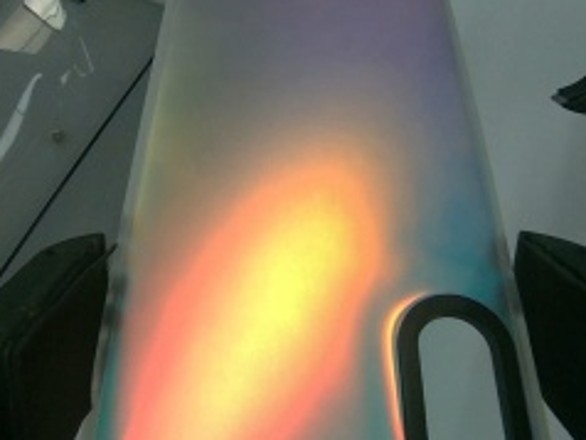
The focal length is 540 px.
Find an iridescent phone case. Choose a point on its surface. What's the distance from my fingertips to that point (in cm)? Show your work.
Where the fingertips would meet: pixel (297, 269), depth ≈ 11.4 cm
Iridescent phone case: pixel (311, 239), depth ≈ 9.2 cm
Forward = object depth - fingertip depth = 9.2 - 11.4 = -2.2 cm
Right of the fingertips ≈ 0.1 cm
Down from the fingertips ≈ -0.6 cm
Distance = √(forward² + right² + down²) = √((-2.2)² + 0.1² + (-0.6)²) = 2.3 cm
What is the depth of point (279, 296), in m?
0.088
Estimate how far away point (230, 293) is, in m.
0.088
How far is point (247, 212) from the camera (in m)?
0.096
